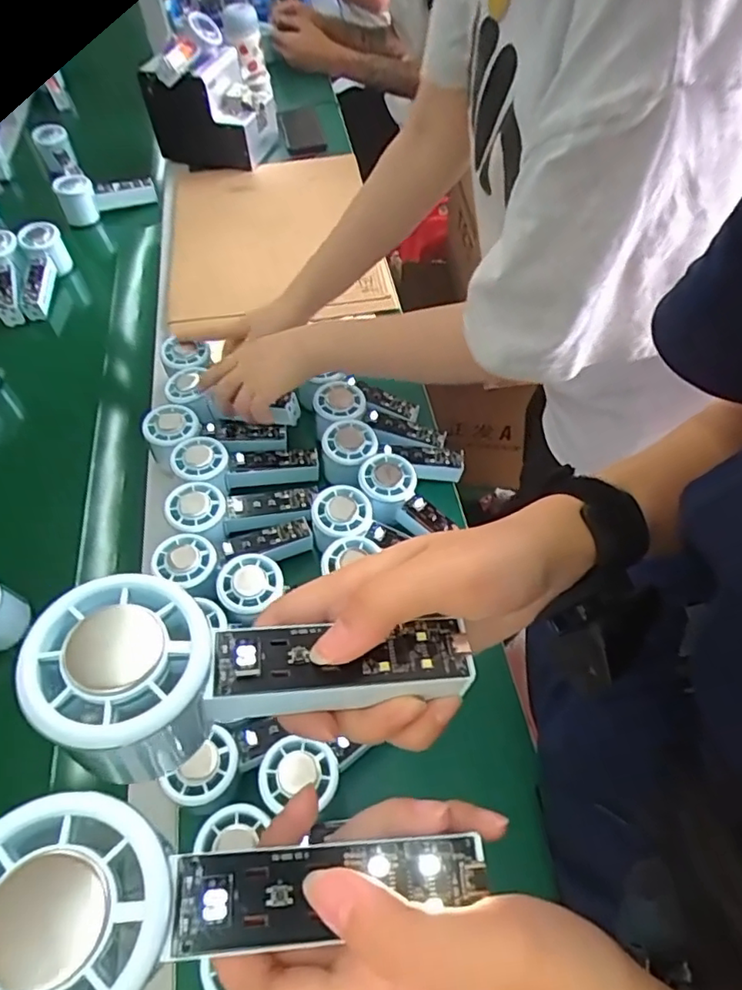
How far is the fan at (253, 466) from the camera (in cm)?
62.9
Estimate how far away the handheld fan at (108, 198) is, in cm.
94.4
